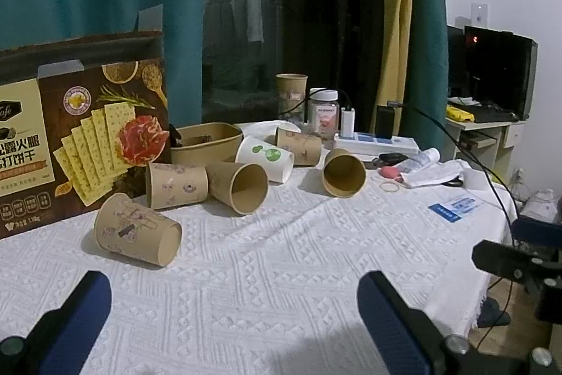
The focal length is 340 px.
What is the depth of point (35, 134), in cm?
40.5
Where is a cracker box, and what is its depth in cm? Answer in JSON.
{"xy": [58, 127], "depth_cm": 42.3}
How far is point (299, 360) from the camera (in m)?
0.257
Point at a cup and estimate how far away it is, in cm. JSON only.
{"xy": [128, 229], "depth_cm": 35.8}
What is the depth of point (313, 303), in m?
0.319
